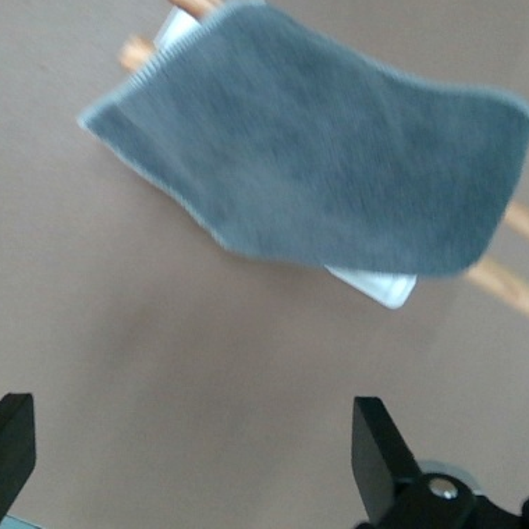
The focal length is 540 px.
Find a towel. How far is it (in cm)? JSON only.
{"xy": [316, 159], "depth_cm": 24.6}
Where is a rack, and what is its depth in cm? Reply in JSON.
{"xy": [507, 279], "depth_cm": 27.1}
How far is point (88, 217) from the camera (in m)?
0.35
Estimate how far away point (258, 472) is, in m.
0.39
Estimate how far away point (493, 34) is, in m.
0.39
